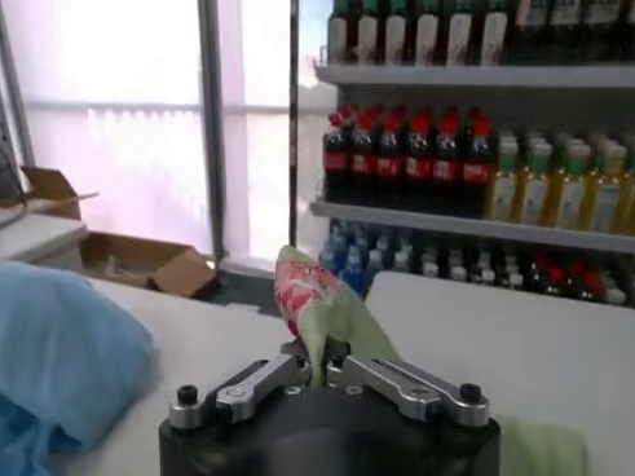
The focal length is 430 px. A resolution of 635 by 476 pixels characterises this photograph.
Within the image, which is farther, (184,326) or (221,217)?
(221,217)

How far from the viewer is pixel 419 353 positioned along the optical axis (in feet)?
1.526

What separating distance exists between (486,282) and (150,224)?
171.2 cm

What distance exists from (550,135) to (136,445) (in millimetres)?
1194

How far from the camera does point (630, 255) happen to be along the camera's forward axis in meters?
1.188

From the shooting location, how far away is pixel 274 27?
1.693m

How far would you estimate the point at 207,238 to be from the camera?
7.006 feet

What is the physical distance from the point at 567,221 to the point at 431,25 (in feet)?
1.844

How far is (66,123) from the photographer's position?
214.4cm

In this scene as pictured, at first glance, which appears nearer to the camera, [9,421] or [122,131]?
[9,421]

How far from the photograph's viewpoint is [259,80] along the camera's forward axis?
179.1 cm

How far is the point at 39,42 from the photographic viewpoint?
203.1 cm

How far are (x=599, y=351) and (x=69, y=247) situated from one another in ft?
2.775

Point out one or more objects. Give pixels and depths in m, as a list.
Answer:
- blue cloth (4, 362): 0.303 m

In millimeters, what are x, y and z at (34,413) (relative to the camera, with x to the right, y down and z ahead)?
(-211, 130, 299)

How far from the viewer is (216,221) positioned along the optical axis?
2.030m

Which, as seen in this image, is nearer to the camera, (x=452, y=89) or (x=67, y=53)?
(x=452, y=89)

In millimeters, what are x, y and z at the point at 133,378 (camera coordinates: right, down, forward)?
(-172, 131, 384)
